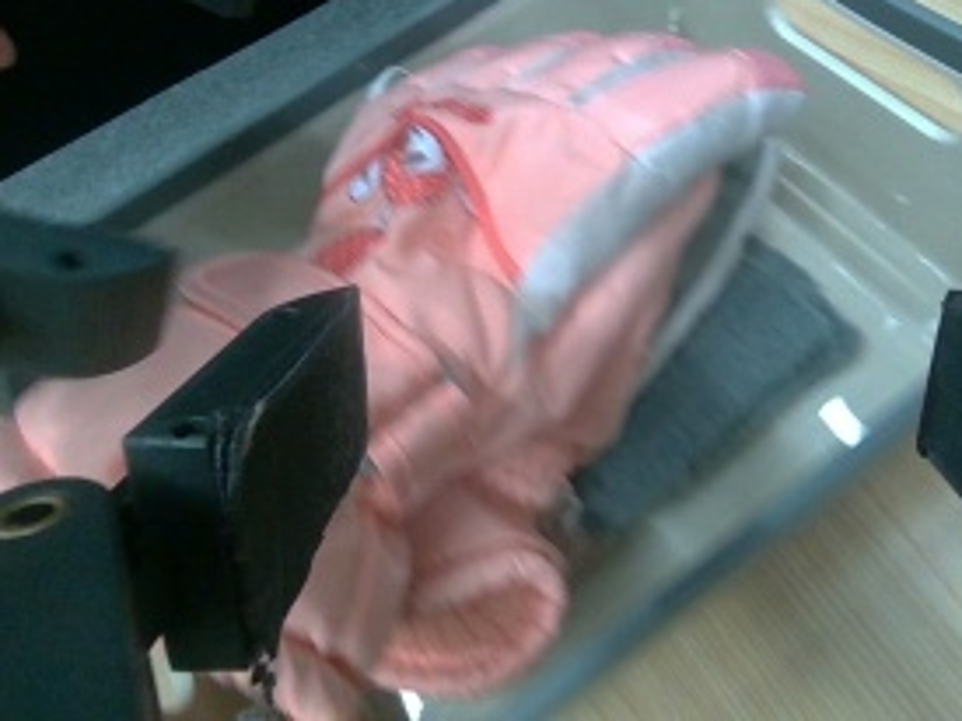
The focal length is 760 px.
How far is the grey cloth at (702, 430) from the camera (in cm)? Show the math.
Actual span ≈ 9.4 cm
Edges: (636, 522), (809, 285)
Span in pixels = sqrt((809 - 636)^2 + (522 - 285)^2) = 293 px
Depth = focal length * actual span / span in pixels = 760 * 9.4 / 293 = 24.4 cm
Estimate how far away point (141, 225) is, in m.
0.240
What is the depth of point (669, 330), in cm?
23.7
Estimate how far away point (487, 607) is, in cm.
16.3
